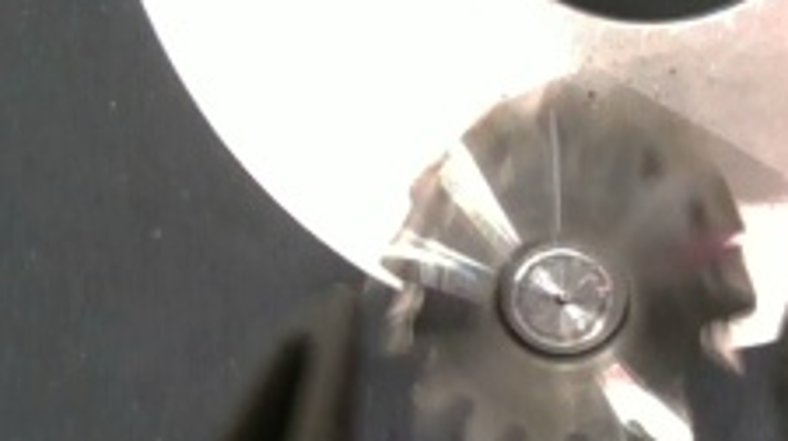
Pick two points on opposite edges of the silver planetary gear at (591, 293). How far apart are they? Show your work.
True size ≈ 3.6 cm
Edge pixels: (406, 215), (722, 349)
Apparent size = √((722 - 406)² + (349 - 215)²) = 343 px
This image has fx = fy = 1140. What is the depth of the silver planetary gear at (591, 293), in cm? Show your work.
Distance from the camera = focal length · true size / apparent size = 1140 · 3.6 / 343 = 12.0 cm
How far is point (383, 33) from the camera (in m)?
0.15
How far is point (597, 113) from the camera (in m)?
0.12
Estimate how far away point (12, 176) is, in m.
0.16
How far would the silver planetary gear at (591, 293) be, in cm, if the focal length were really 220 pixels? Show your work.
Distance from the camera = focal length · true size / apparent size = 220 · 3.6 / 343 = 2.3 cm
